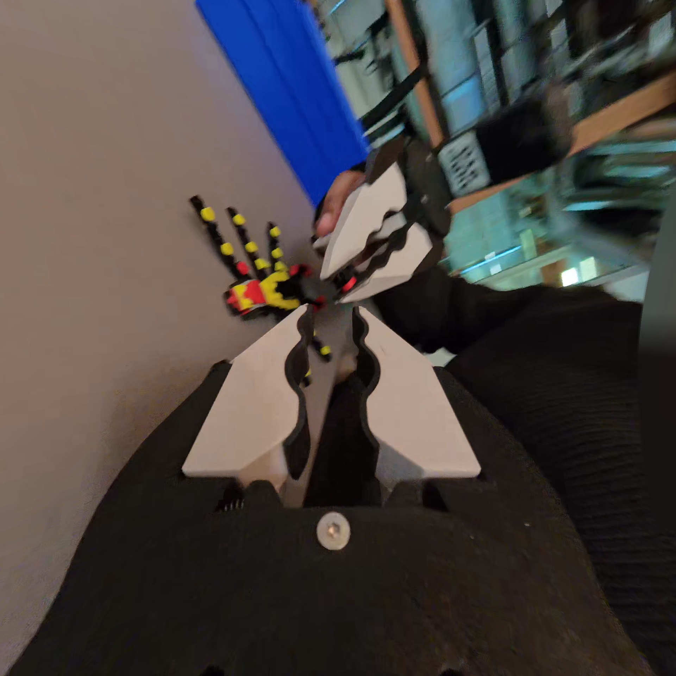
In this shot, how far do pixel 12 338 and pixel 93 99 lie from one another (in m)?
0.15

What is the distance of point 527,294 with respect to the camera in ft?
1.21

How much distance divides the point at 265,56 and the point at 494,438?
1.536 feet

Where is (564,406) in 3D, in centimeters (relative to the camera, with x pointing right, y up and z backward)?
(17.5, -5.3, -21.9)

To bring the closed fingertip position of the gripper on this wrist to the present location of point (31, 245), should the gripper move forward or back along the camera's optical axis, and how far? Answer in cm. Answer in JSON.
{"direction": "back", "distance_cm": 4.4}

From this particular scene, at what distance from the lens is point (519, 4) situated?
3.52 metres

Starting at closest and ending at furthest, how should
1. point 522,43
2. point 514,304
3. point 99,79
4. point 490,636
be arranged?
1. point 490,636
2. point 99,79
3. point 514,304
4. point 522,43

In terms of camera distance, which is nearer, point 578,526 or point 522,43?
point 578,526

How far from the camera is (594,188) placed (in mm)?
3078

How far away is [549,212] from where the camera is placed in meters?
3.74

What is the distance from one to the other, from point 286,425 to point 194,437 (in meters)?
0.02

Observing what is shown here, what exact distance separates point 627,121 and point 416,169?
3.21m

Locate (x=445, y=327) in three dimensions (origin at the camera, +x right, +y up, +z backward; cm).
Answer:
(15.7, 1.6, -41.4)

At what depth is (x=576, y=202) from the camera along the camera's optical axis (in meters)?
3.13

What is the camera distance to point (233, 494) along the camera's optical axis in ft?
0.20

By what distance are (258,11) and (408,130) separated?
218.2cm

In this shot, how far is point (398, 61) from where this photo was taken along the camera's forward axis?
4.457 ft

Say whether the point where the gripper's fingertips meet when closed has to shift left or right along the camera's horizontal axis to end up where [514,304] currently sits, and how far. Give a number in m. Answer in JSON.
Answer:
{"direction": "right", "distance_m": 0.229}

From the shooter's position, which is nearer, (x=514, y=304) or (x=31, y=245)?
(x=31, y=245)

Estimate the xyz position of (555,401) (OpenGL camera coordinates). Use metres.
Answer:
(0.172, -0.051, -0.224)

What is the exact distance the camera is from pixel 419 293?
1.300 feet

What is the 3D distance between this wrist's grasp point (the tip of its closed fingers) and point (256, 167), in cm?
25.4

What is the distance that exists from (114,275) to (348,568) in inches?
6.02

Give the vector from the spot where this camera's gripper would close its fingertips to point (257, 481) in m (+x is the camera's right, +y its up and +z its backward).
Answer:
(-0.017, -0.045, 0.093)

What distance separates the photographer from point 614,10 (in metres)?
2.67

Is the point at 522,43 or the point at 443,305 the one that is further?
the point at 522,43

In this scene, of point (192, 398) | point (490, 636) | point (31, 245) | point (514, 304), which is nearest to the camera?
point (490, 636)
